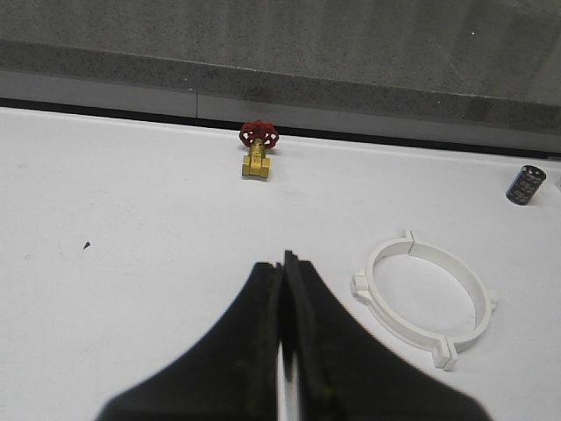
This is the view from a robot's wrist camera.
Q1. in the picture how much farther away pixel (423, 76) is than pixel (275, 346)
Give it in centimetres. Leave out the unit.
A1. 52.4

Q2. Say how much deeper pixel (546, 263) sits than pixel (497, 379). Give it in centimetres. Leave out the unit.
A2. 11.8

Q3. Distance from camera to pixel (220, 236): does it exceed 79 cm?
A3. nope

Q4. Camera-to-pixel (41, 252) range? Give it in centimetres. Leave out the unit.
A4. 41.5

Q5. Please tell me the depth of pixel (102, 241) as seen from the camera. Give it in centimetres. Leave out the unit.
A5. 43.4

